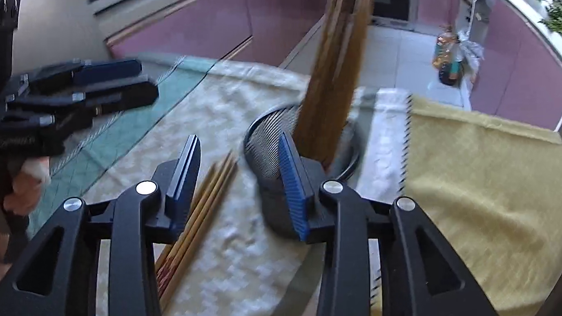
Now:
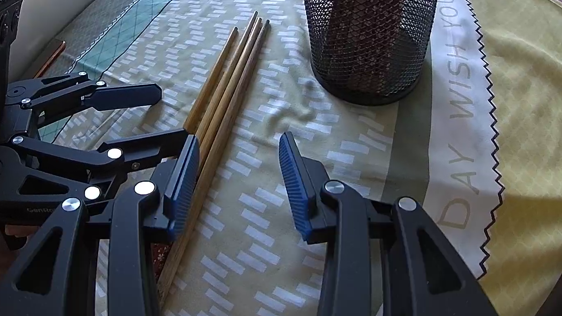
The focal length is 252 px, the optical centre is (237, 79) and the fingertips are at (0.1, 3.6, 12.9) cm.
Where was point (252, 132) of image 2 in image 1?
[213, 244]
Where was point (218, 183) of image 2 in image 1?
[188, 272]
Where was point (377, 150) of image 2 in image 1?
[286, 270]
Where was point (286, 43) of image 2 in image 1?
[246, 185]
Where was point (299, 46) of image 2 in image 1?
[255, 189]
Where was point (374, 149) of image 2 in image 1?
[284, 269]
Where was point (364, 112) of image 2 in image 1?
[288, 243]
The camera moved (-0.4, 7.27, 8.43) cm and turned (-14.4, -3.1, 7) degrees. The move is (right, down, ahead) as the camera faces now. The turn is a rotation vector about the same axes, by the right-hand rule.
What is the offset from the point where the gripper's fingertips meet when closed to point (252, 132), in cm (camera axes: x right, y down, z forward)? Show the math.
Match in image 1: (213, 244)
Lens distortion: too large to triangulate
Depth ≈ 15.3 cm
Right of the camera = (x - centre x) × depth / focal length = (252 - 237) × 15.3 / 252 = 0.9 cm
Down from the camera = (y - centre y) × depth / focal length = (132 - 79) × 15.3 / 252 = 3.2 cm
Offset = (right, down, depth) - fingertips = (0.9, 3.2, 15.3) - (0.1, 3.6, 12.9) = (0.8, -0.4, 2.4) cm
Is that point where the fingertips would close? no
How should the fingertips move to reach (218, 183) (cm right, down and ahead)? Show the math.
Match in image 1: (188, 272)
Lens distortion: too large to triangulate
Depth ≈ 13.7 cm
Right of the camera ≈ -1.1 cm
Down from the camera ≈ 6.0 cm
Offset = (right, down, depth) - fingertips = (-1.1, 6.0, 13.7) - (0.1, 3.6, 12.9) = (-1.2, 2.4, 0.8) cm
Is that point where the fingertips would close? no
